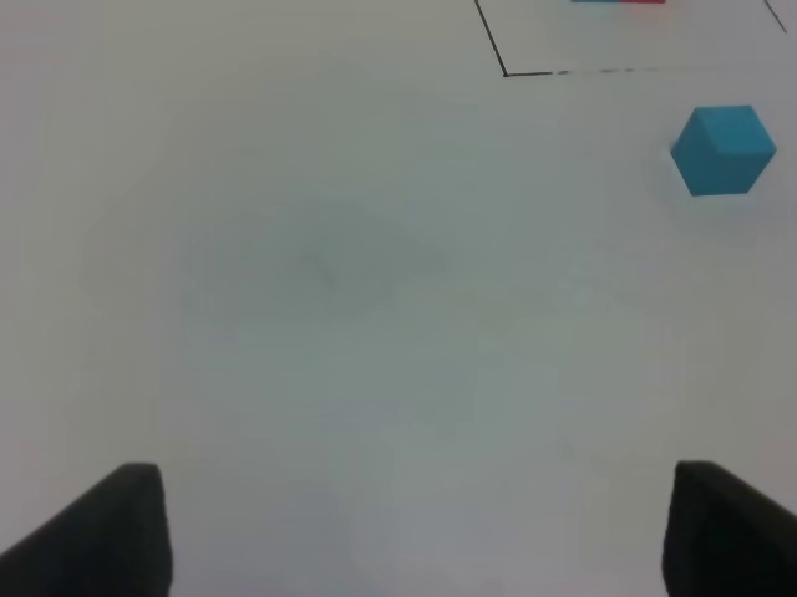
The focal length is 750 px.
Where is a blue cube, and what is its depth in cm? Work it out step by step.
Location: (724, 149)
Edge pixels: (722, 107), (725, 193)
Size in pixels = √((725 − 722)² + (193 − 107)²) = 86 px
Real size ≈ 5.2 cm
Distance = focal length × real size / size in pixels = 750 × 5.2 / 86 = 45.3 cm
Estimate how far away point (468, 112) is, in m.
0.51
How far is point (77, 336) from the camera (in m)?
0.38
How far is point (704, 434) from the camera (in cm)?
37.6
